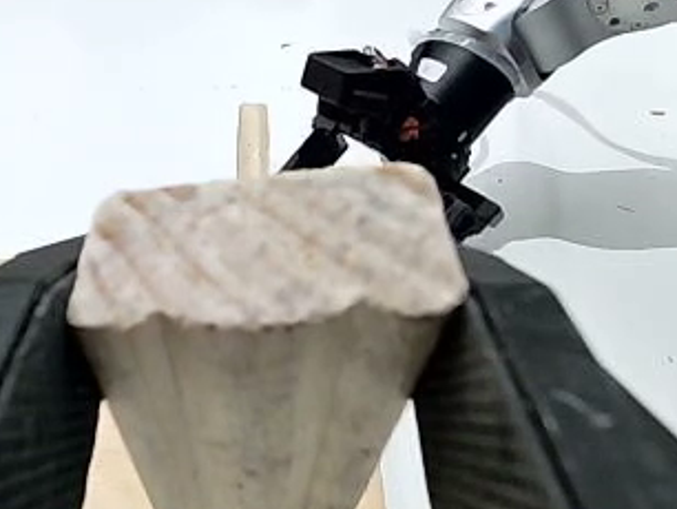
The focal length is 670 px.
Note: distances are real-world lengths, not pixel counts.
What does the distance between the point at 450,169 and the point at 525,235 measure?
0.081 metres

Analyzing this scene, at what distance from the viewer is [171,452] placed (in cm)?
8.8

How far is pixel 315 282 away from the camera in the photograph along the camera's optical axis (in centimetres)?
7.1

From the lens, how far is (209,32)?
60.9 cm

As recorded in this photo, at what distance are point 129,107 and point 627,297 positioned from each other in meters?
0.379

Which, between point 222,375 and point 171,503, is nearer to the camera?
point 222,375

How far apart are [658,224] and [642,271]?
1.59 inches

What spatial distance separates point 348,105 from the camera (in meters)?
0.312

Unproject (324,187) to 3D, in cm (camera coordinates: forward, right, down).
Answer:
(7.8, -0.2, -0.8)

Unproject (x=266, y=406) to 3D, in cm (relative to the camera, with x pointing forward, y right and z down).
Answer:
(7.9, -0.9, 1.8)

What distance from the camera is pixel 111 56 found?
58.2 centimetres

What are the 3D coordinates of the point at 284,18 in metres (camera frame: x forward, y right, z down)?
(0.619, -0.051, -0.222)

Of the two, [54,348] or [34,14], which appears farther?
[34,14]

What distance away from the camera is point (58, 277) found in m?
0.072

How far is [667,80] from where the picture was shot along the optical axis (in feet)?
1.644

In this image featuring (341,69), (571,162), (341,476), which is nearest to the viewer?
(341,476)

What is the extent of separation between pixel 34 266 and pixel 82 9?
2.217ft

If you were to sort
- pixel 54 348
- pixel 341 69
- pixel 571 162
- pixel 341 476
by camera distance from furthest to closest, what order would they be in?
pixel 571 162
pixel 341 69
pixel 341 476
pixel 54 348

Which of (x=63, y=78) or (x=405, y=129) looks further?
(x=63, y=78)

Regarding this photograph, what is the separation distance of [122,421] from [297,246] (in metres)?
0.034

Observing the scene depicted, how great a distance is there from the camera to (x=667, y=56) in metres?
0.523

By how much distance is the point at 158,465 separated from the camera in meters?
0.092
